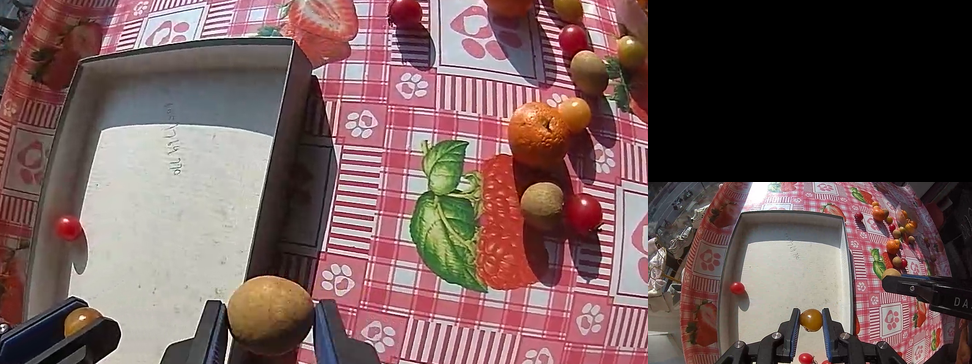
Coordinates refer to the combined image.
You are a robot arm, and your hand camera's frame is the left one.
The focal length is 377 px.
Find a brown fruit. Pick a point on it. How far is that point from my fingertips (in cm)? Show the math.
Where the fingertips would meet: pixel (271, 321), depth ≈ 12.9 cm
Brown fruit: pixel (271, 315), depth ≈ 11.3 cm
Ahead = object depth - fingertip depth = 11.3 - 12.9 = -1.6 cm
Right of the fingertips ≈ 0.0 cm
Down from the fingertips ≈ -0.6 cm
Straight-line distance = √(ahead² + right² + down²) = √((-1.6)² + 0.0² + (-0.6)²) = 1.7 cm
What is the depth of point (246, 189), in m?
0.237
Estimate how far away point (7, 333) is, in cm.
15.4
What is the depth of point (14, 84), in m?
0.290
